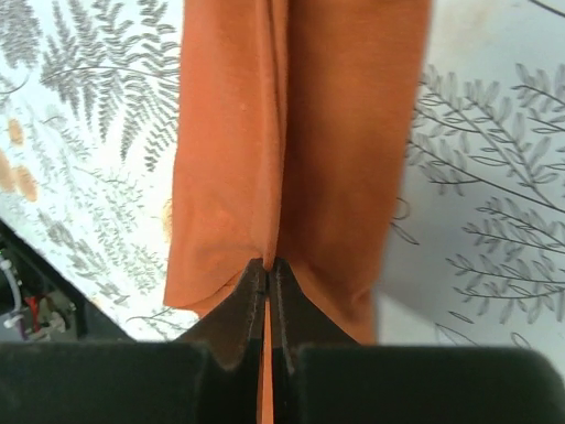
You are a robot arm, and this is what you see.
Q: How far are the spot at pixel column 508, row 56 and the spot at pixel column 269, row 98 from each other? [metres]
A: The distance is about 0.070 m.
Q: So how far away from us is the spot at pixel column 377, row 246 in this picture? [metres]
A: About 0.154 m.
Q: From the viewpoint of this shot, is the spot at pixel column 269, row 98 under 0.3 m away? Yes or no?
A: Yes.
Q: From the camera, how far is the spot at pixel column 333, row 185? [metres]
A: Around 0.152 m.
Q: Give me the depth of the spot at pixel column 490, row 181. [metres]
A: It's 0.127 m away.
Q: Looking at this photo, what's the depth of the spot at pixel column 330, row 259? [metres]
A: Estimated at 0.161 m.
Q: Tell me how far into the scene the spot at pixel column 508, row 56 sits, measured from the camera. [metres]
A: It's roughly 0.115 m from the lens.
